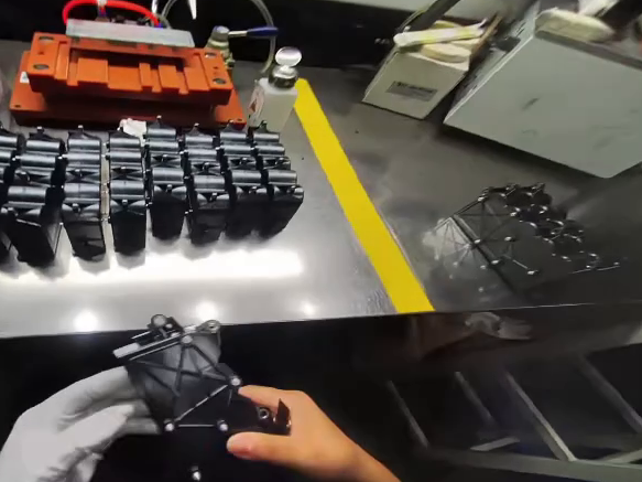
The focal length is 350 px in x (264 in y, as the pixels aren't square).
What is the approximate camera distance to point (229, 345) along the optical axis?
4.664ft

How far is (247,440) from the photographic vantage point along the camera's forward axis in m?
0.20

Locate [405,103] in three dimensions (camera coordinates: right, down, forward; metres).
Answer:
(0.132, -0.317, 0.779)

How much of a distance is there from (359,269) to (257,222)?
159 millimetres

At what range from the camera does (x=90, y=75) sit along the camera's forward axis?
42.7 centimetres

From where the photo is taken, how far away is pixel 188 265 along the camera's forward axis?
1.520 feet

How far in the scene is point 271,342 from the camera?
137.3 cm

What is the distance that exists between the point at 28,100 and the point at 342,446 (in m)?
0.64

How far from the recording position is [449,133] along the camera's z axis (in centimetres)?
81.0

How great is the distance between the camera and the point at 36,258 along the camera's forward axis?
298mm

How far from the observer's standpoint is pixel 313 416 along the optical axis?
0.26 m

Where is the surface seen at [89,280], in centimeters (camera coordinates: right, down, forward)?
(-29.4, 6.3, 38.7)

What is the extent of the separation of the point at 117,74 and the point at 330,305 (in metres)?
0.49

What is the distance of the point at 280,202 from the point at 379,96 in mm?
476

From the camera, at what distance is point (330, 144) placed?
0.63m

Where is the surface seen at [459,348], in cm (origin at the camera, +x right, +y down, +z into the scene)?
(32.7, 35.6, 97.3)
